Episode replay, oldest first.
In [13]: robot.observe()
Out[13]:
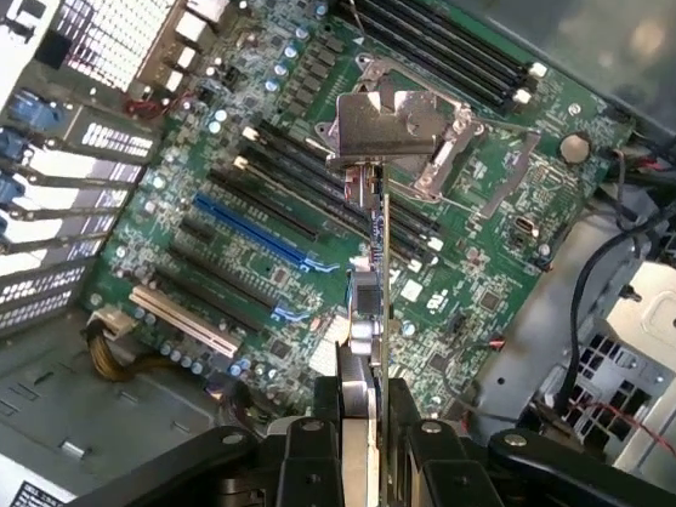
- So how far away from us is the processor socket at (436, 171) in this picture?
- 333 mm
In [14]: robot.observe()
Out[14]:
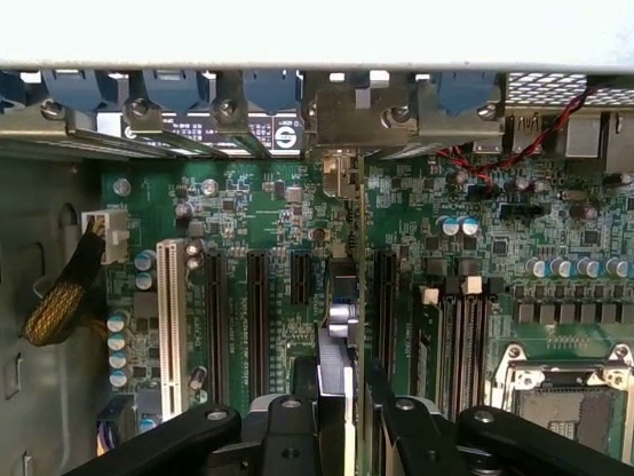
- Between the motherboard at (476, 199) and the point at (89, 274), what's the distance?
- 170 mm
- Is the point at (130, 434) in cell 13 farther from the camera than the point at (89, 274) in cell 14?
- yes
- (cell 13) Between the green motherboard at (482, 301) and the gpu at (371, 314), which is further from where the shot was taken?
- the green motherboard
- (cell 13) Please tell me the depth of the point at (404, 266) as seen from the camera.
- 345 mm
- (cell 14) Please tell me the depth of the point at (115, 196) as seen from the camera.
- 212 mm
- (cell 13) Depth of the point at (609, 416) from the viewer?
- 297 mm
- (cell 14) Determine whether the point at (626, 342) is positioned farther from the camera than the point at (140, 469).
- yes
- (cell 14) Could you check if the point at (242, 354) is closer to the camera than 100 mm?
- no
